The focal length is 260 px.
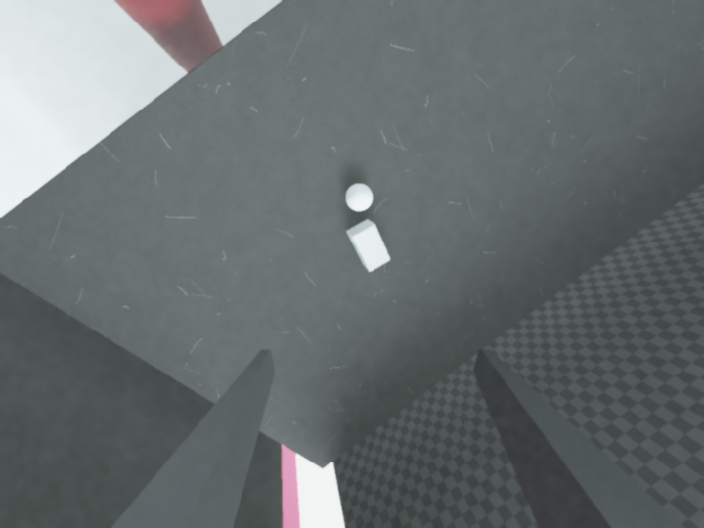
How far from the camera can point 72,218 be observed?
29.5 cm

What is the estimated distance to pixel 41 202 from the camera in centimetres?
28.3

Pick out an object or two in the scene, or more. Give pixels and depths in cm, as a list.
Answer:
- ball (359,197): 33.7 cm
- block (369,244): 36.6 cm

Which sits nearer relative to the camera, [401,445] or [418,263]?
[418,263]

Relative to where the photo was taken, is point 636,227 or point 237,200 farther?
point 636,227

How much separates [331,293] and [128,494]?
0.40 m

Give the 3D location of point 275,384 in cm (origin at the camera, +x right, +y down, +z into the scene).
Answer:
(-13.5, 21.2, 45.3)

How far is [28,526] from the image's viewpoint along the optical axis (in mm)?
278

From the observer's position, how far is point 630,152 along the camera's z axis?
47.5 centimetres

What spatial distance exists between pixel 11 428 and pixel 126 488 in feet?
0.53

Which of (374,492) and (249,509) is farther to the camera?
(374,492)

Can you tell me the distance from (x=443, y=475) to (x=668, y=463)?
1.071 ft

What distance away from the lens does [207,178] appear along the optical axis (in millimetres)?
316

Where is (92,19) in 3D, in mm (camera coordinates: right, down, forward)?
(-653, -616, 649)

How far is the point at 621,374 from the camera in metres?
0.46

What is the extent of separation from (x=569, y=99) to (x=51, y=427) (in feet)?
2.89

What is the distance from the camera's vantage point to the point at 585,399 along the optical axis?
46.4cm

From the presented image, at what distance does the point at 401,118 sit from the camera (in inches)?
13.78
